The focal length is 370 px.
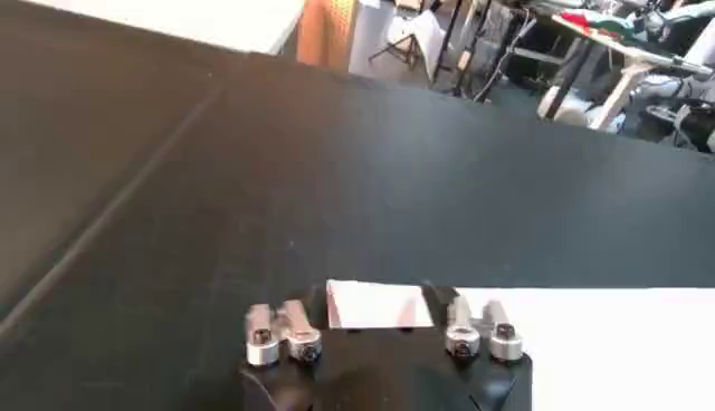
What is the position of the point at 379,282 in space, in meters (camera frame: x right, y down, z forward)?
(0.015, 0.052, 0.268)

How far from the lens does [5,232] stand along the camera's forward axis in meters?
0.23

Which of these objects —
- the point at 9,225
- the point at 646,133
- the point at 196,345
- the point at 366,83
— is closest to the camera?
the point at 196,345

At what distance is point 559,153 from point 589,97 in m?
2.80

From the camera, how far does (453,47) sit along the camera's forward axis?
3.30 meters

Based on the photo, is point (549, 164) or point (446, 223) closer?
point (446, 223)

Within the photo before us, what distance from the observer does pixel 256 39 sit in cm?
61.8

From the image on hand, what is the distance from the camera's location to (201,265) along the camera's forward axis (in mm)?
245

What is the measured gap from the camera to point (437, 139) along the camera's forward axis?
1.528 feet

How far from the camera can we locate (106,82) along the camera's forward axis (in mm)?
405

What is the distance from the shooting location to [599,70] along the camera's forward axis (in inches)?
108.31

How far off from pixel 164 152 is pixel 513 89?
3.71 metres

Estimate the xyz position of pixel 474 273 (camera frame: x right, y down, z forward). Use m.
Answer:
(0.093, 0.050, 0.294)

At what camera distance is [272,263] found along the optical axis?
10.22 inches

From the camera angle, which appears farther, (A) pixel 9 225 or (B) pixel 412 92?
(B) pixel 412 92

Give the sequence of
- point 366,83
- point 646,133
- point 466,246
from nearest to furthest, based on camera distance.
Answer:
point 466,246 < point 366,83 < point 646,133

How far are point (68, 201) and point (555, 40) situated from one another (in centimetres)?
421.6

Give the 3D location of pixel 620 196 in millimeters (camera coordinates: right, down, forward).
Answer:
(325, -17, 453)

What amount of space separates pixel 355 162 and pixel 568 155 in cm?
32.4

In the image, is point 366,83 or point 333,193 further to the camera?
point 366,83

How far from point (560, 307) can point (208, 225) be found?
10.67 inches

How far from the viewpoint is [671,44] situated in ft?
7.19

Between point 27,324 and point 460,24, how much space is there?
11.983 feet
